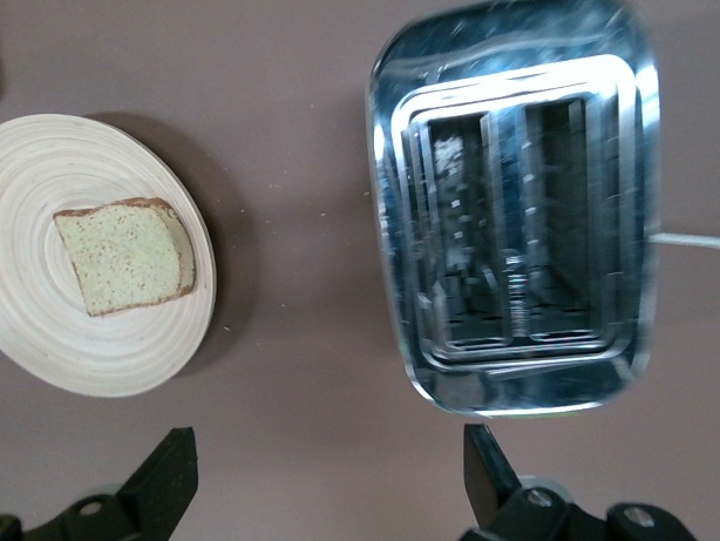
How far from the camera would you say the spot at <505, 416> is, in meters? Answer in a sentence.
From the viewpoint of this photo, the spot at <505, 416> is 0.294 m away.

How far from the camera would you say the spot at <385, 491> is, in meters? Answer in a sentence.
From the viewpoint of this photo, the spot at <385, 491> is 0.540 m away.

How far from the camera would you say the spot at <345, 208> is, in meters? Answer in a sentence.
From the viewpoint of this photo, the spot at <345, 208> is 0.454 m away.

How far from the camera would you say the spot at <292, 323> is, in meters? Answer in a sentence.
From the viewpoint of this photo, the spot at <292, 323> is 0.497 m away.

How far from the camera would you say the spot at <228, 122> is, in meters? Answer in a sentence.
From the viewpoint of this photo, the spot at <228, 122> is 0.447 m away.

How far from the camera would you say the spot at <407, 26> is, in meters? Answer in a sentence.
From the viewpoint of this photo, the spot at <407, 26> is 0.244 m away.

